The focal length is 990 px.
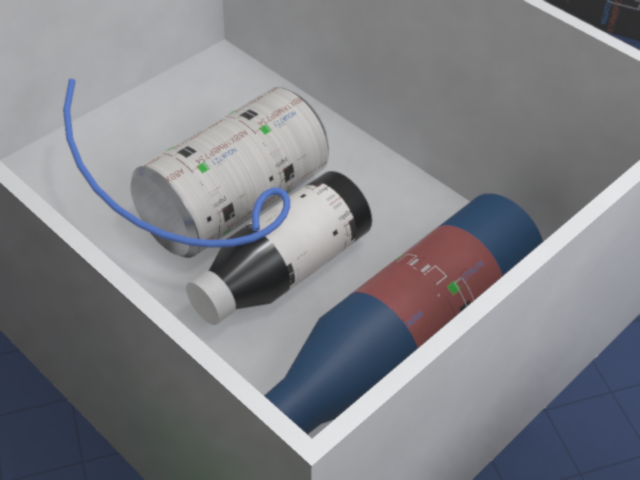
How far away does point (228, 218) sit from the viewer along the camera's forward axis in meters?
0.617

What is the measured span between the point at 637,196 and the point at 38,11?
405mm

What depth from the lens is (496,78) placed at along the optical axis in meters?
0.603

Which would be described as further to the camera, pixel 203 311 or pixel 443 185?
pixel 443 185

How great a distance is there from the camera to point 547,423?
56.7 cm

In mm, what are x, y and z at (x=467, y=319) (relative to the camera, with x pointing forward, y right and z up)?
(400, 60, -32)

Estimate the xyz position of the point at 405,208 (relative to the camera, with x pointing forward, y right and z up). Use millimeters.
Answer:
(677, 59, 22)

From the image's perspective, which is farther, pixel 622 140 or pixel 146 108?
pixel 146 108

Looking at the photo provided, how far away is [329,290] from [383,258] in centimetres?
4.5

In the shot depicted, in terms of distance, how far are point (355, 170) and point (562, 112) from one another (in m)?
0.171

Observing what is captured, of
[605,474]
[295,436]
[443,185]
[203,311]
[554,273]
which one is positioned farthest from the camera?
[443,185]

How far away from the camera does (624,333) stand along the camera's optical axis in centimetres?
61.2

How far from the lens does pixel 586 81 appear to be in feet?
1.817

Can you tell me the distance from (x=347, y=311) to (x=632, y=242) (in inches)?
6.07

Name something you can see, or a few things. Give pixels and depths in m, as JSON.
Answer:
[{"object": "bottle", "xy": [403, 308], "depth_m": 0.542}]

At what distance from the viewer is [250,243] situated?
58.6 cm

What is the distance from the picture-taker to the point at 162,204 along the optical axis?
0.607 m

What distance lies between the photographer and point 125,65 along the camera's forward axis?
29.05 inches
